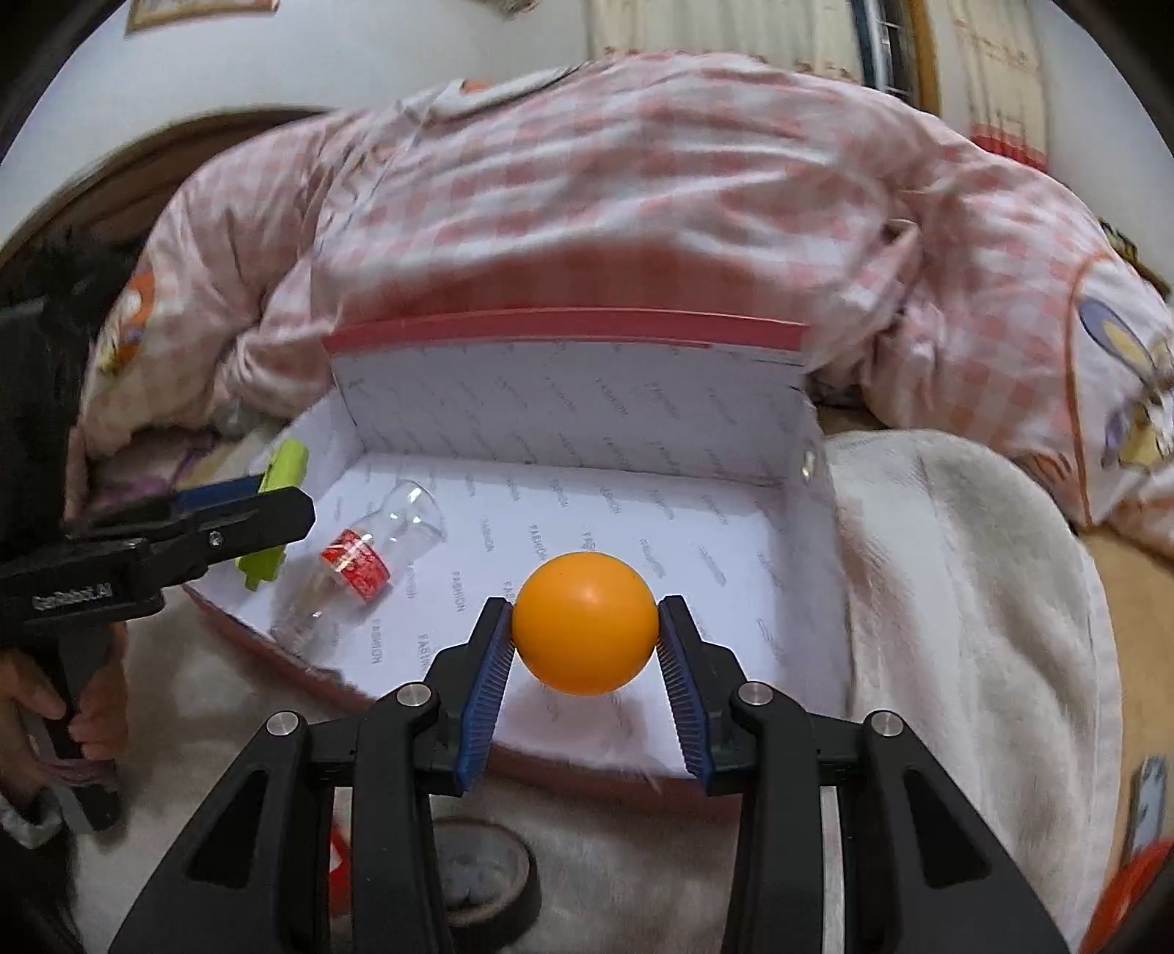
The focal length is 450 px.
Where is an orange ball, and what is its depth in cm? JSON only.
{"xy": [585, 624], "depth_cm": 10.2}
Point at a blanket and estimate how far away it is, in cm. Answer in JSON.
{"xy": [947, 591], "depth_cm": 15.2}
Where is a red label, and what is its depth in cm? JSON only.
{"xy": [348, 555], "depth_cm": 17.4}
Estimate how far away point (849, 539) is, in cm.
18.2
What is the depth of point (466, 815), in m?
0.118
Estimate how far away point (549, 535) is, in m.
0.215
